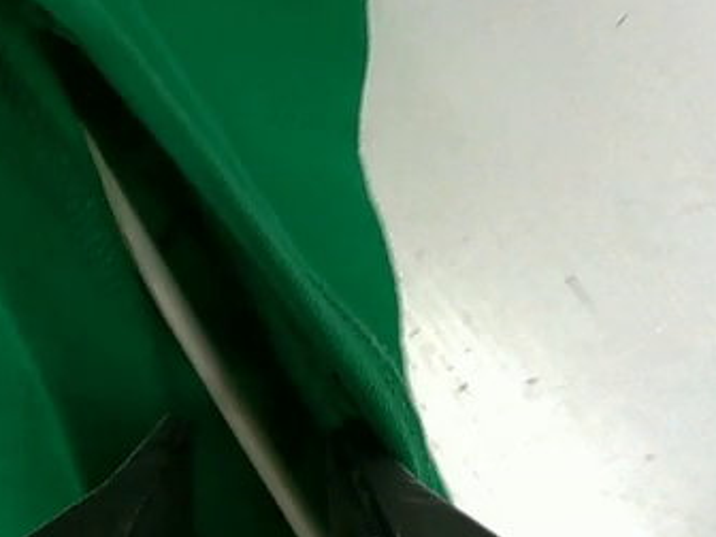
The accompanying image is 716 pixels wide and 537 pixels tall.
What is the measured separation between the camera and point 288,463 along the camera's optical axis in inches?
5.94

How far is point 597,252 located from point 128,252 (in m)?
0.16

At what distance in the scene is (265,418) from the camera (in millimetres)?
150

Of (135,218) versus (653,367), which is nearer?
(135,218)

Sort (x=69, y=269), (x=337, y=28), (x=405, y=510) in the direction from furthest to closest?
(x=337, y=28) → (x=69, y=269) → (x=405, y=510)

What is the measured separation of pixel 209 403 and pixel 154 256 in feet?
0.10

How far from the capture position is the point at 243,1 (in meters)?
0.23

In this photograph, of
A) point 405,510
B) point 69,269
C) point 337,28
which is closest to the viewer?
point 405,510

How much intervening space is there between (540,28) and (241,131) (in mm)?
97

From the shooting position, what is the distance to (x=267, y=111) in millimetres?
229

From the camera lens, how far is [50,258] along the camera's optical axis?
133mm

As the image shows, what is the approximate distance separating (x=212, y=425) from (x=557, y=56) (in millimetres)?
165

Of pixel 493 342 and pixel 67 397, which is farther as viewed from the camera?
pixel 493 342

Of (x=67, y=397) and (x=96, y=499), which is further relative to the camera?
(x=67, y=397)

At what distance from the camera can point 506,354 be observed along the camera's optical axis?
0.25m

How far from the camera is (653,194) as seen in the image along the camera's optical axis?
0.26 meters

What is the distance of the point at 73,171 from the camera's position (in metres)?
0.13

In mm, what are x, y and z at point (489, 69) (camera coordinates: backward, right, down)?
(-256, 38, -59)

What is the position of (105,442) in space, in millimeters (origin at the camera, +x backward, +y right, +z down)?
(-148, -46, 32)

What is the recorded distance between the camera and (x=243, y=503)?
0.15 metres

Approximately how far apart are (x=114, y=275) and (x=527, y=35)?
166 mm

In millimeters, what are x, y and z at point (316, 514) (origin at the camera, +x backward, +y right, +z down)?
(-152, -8, 45)

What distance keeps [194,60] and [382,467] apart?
143mm
